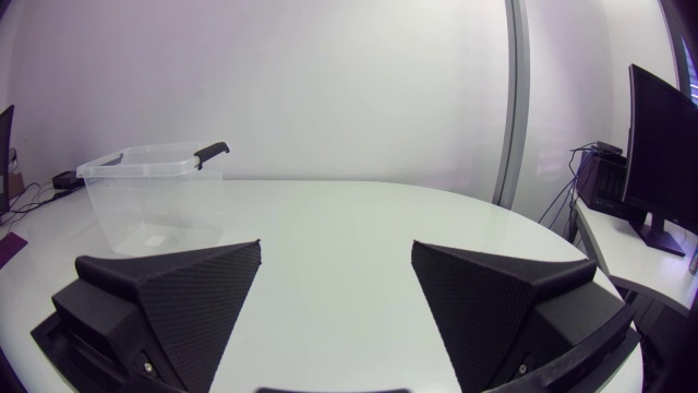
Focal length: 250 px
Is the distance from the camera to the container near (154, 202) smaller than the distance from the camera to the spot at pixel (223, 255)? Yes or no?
no

